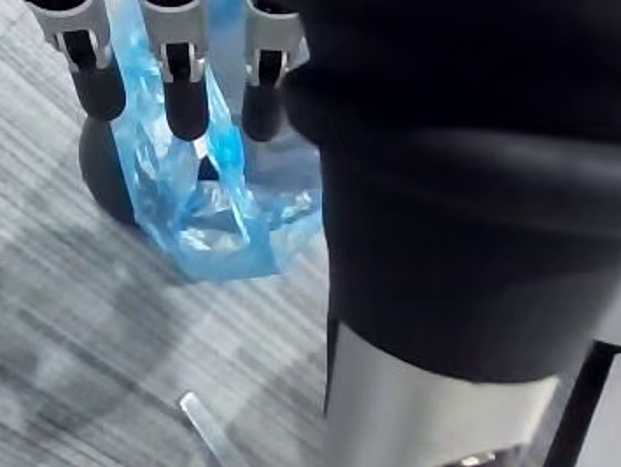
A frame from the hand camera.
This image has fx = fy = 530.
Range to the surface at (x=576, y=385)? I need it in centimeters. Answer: 104.5 centimetres
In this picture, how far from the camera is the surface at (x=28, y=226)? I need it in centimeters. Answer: 55.3 centimetres
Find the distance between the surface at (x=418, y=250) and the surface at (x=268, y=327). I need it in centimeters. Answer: 66.2 centimetres
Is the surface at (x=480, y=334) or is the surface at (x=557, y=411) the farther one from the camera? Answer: the surface at (x=557, y=411)
